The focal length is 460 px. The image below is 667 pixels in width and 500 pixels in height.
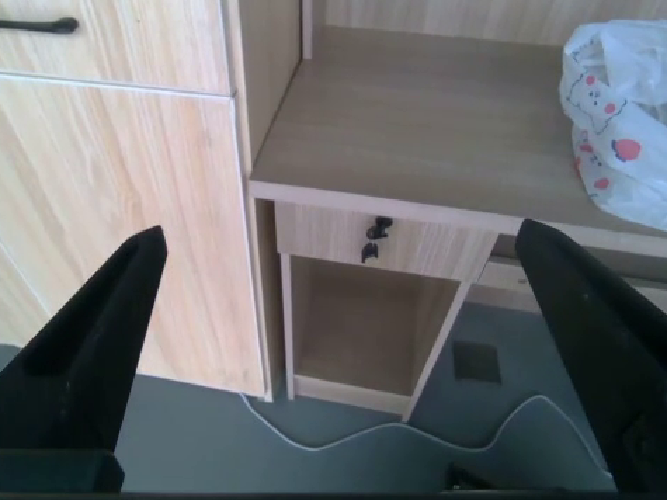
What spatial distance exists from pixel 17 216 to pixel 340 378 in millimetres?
697

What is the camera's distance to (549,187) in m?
0.600

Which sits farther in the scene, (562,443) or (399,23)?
(562,443)

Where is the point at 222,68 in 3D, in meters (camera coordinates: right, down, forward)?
(-0.114, -0.186, 0.466)

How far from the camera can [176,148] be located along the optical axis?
21.45 inches

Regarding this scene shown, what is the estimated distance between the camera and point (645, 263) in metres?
0.631

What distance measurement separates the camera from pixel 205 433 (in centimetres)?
102.2

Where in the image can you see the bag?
[662,124]

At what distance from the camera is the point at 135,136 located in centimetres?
53.9

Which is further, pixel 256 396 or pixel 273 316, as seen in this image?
pixel 256 396

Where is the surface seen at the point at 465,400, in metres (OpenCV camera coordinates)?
(0.312, 0.362, 1.112)

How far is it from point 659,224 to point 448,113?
30.0 centimetres

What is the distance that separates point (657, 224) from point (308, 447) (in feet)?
2.607

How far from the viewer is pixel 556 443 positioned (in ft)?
3.511

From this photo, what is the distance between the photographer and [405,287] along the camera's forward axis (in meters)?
1.172

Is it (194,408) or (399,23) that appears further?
(194,408)

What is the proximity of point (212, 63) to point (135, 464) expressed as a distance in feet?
2.908

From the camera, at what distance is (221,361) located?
3.031 ft
